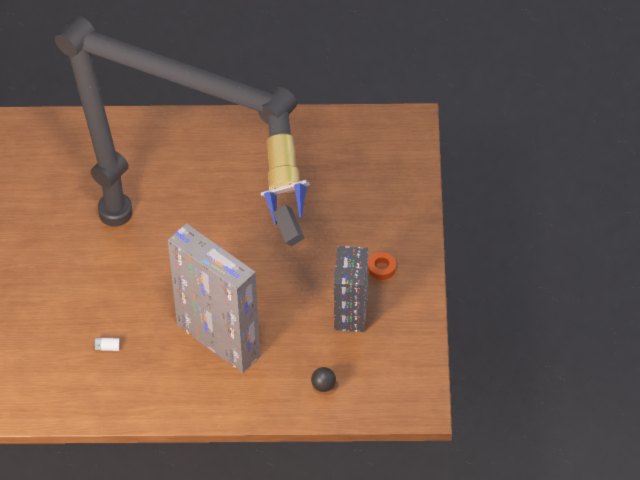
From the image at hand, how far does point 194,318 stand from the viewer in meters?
4.658

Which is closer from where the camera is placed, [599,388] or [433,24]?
[599,388]

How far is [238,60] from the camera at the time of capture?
6335 millimetres

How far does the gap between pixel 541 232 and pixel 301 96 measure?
79.4cm

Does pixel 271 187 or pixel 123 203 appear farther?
pixel 123 203

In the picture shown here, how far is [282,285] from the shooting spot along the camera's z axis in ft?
15.754

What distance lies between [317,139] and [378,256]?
363 millimetres

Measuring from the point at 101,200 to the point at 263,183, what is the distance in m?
0.358

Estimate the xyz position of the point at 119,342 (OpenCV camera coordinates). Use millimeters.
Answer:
(-417, 213, 4698)

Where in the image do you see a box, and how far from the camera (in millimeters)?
(350, 288), 4604 millimeters

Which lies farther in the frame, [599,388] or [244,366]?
[599,388]

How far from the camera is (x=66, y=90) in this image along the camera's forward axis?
6277mm

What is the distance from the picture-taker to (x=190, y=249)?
4.486 m

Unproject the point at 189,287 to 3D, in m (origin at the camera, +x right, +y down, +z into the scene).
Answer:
(-0.264, 0.096, 4.577)

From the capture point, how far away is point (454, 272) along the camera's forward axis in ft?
19.322

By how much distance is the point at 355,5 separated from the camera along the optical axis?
6454mm

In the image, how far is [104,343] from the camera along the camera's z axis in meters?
4.689

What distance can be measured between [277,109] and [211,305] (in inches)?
16.40
